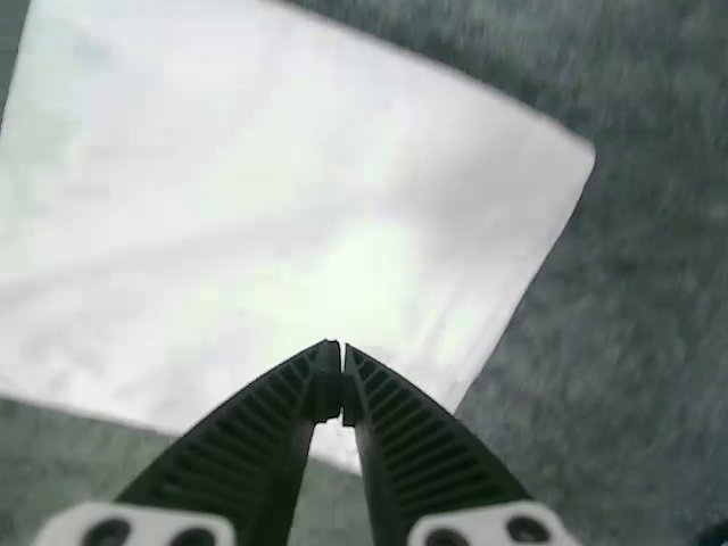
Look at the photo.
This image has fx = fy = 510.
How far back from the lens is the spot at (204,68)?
Approx. 16.3 centimeters
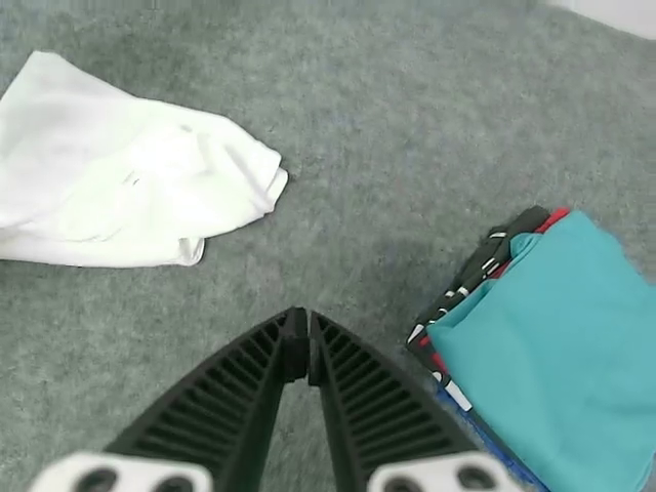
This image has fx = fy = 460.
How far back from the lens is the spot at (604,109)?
Approx. 47.7 centimeters
